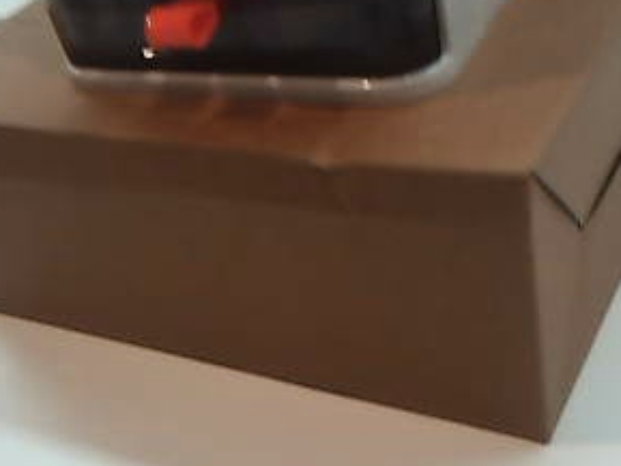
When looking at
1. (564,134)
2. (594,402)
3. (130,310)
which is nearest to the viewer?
(564,134)

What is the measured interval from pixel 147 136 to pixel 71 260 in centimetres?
7.3

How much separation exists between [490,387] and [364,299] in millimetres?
43

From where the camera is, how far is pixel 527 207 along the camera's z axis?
0.232 metres

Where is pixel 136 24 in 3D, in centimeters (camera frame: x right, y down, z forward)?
(-5.2, -6.2, 29.2)

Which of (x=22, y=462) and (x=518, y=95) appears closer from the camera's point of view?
(x=518, y=95)

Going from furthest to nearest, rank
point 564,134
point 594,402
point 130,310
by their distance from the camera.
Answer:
point 130,310 > point 594,402 > point 564,134

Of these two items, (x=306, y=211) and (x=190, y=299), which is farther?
(x=190, y=299)

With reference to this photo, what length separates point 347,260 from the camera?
0.269 metres

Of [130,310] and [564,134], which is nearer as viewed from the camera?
[564,134]

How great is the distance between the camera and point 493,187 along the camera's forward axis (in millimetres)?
233

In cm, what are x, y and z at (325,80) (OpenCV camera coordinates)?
(0.4, -4.2, 27.1)

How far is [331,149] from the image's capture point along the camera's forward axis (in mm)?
254

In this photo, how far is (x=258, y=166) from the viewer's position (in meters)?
0.264

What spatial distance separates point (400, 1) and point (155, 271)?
11.9cm

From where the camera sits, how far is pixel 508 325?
0.843 ft

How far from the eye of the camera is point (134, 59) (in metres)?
0.301

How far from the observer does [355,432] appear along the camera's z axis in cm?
29.4

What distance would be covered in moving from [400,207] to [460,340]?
4.5 cm

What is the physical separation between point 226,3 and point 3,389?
164 mm

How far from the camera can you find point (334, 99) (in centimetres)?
27.2

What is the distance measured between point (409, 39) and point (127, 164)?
91mm

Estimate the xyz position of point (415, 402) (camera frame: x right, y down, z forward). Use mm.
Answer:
(32, 51, 292)
